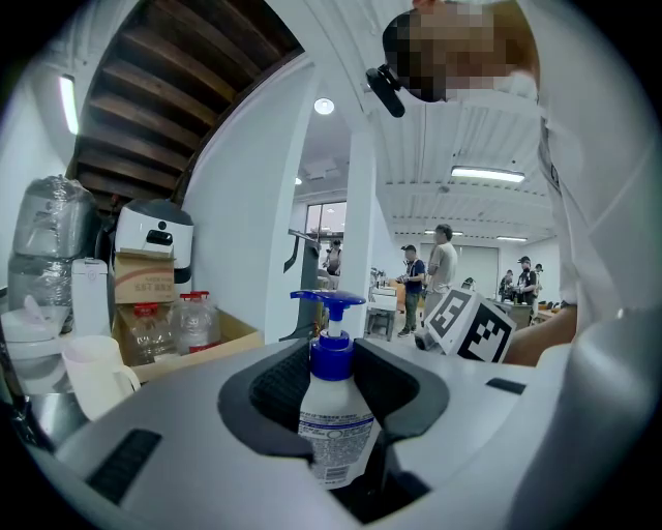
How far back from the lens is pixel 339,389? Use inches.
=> 3.8
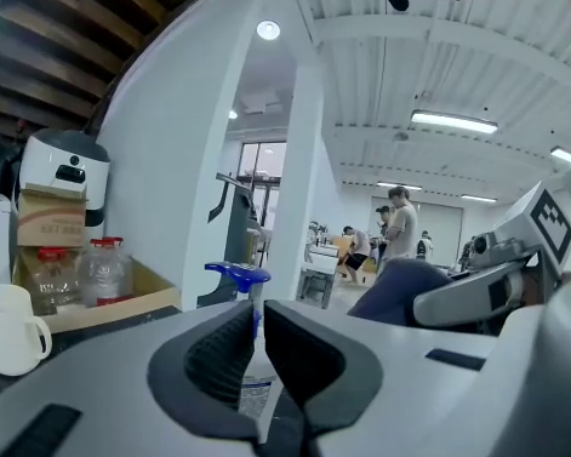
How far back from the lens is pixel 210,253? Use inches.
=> 42.7
